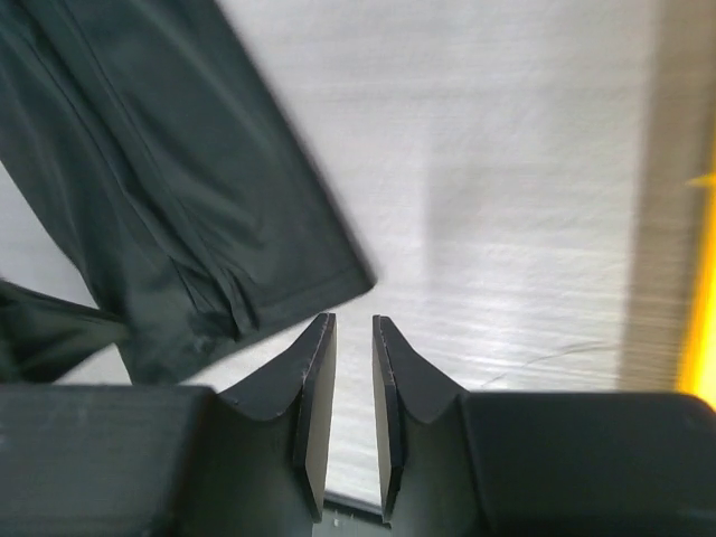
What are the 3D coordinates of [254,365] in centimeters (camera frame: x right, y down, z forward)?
(-7.8, 7.2, 32.4)

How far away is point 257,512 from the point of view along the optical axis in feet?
0.17

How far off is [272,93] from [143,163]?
0.371 feet

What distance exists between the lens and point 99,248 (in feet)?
1.11

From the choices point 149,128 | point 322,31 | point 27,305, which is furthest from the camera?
point 149,128

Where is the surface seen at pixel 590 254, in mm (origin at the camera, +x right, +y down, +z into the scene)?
(120, -7, 227)

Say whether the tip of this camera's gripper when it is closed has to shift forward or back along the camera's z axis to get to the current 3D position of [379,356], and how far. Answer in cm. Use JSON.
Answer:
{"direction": "back", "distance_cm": 4.6}

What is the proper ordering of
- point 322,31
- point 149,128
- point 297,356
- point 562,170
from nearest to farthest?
point 297,356 → point 562,170 → point 322,31 → point 149,128

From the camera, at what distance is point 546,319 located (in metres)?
0.24

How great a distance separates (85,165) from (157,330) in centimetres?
13.5

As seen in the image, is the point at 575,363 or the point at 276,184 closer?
the point at 575,363

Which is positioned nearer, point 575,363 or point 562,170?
point 562,170

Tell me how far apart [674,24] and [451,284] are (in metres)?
0.16

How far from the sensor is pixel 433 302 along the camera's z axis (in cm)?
26.3

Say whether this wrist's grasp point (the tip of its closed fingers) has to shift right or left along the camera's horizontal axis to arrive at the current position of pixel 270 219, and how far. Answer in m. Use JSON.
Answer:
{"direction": "left", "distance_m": 0.055}

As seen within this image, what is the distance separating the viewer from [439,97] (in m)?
0.23

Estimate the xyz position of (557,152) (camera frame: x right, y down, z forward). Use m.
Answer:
(0.100, -0.058, 0.219)

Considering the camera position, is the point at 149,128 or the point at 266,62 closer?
the point at 266,62

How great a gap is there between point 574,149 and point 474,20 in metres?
0.08

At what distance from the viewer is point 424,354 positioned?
0.28 meters

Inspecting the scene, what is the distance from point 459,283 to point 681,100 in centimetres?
13.6

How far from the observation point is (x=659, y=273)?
21.9 cm

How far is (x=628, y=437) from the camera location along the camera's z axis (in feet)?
0.11

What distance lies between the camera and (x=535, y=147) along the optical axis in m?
0.22

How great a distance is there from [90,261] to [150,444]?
0.37 meters

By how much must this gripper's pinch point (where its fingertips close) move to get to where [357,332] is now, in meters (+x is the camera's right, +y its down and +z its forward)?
(0.001, 0.024, 0.136)

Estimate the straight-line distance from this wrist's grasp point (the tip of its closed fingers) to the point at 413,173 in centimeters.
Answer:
12.4
